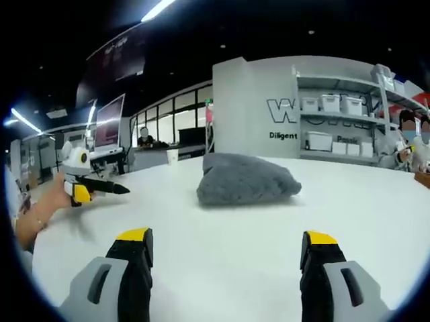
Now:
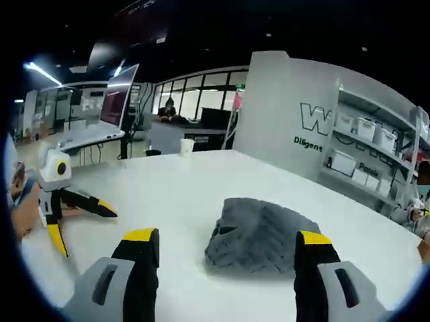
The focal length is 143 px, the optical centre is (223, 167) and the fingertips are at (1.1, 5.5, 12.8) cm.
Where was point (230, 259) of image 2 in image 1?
[219, 190]
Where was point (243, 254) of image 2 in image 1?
[230, 185]
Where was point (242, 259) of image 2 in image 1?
[229, 189]
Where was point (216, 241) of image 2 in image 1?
[205, 179]
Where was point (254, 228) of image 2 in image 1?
[234, 167]
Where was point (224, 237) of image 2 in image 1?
[211, 175]
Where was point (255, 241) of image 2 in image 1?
[238, 175]
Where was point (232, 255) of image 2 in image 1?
[220, 187]
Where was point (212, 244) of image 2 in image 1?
[203, 182]
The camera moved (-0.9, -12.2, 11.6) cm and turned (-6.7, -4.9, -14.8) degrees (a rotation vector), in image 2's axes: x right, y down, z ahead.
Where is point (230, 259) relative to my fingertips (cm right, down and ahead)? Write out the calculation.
In image 1: (219, 190)
Lens distortion: too large to triangulate
Estimated depth ≈ 16.6 cm
Right of the camera ≈ 1.0 cm
Down from the camera ≈ 12.5 cm
Offset = (right, down, depth) - fingertips = (1.0, 12.5, 16.6) - (1.1, 5.5, 12.8) = (-0.1, 7.0, 3.8) cm
Would the fingertips close on that exact spot? no
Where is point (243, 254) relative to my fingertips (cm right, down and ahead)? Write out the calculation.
In image 1: (230, 185)
Lens distortion: too large to triangulate
Estimated depth ≈ 16.8 cm
Right of the camera ≈ 2.8 cm
Down from the camera ≈ 11.9 cm
Offset = (right, down, depth) - fingertips = (2.8, 11.9, 16.8) - (1.1, 5.5, 12.8) = (1.7, 6.4, 4.0) cm
Would the fingertips close on that exact spot? no
